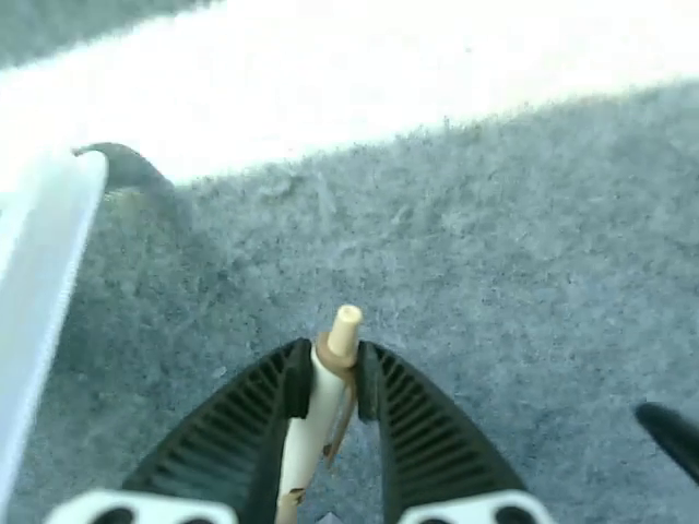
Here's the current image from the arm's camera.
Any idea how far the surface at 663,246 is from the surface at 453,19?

Around 4.4 inches, point to point.

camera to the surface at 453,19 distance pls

Roughly 6.6 inches.

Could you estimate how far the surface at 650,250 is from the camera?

The depth is 7.3 inches.

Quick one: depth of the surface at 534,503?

About 3.0 inches from the camera.

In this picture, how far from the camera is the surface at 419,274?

It's about 7.7 inches away.

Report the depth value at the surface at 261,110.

It's roughly 7.3 inches from the lens.

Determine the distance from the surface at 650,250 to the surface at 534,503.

Around 5.5 inches, point to point.

